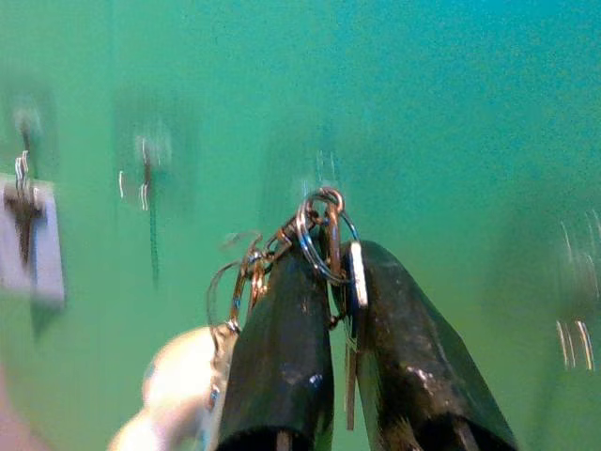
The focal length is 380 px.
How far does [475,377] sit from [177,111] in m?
0.163

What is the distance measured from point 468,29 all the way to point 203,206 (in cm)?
13.0

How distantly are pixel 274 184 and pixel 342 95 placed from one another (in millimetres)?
46

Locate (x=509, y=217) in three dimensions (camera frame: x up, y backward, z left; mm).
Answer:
(1, -123, -68)

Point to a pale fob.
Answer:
[174,384]

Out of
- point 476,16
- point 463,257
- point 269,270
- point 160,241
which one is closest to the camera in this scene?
point 269,270

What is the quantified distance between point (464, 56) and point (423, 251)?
0.066 m

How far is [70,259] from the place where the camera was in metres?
0.249

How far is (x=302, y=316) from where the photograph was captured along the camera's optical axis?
0.222 feet

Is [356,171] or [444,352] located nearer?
[444,352]

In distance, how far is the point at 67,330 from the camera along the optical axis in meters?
0.276

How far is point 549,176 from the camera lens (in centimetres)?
11.5

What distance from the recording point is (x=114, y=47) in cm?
18.5

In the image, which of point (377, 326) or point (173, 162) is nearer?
point (377, 326)

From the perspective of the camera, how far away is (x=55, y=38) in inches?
7.99

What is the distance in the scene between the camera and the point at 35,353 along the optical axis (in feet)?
1.017

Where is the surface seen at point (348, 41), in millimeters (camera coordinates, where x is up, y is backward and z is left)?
(63, -134, -17)

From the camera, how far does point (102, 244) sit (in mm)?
230
